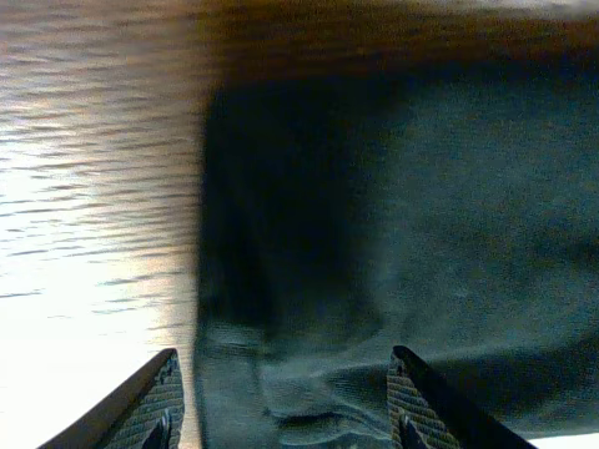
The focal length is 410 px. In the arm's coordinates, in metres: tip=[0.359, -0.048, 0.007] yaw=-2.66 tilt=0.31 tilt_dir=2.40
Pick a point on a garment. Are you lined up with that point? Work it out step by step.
Garment: pixel (443, 213)
Where the gripper would land: (281, 339)
Offset right in the image ≈ 0.035 m
Offset up in the image ≈ 0.035 m
Image right, in the arm's axes = (cos(yaw), sin(yaw)) = (cos(-2.66), sin(-2.66)) = (-0.886, -0.463)
Image up, in the arm's axes = (-sin(yaw), cos(yaw)) = (0.463, -0.886)
Move = offset right × image right + offset up × image up = 0.035 × (-0.886, -0.463) + 0.035 × (0.463, -0.886) = (-0.015, -0.047) m
New position = tip + move = (0.359, -0.048) + (-0.015, -0.047) = (0.344, -0.095) m
Distance to move = √((-0.015)² + (-0.047)²) = 0.049 m
Lined up (within 0.02 m)? 0.049 ≥ 0.02, so no
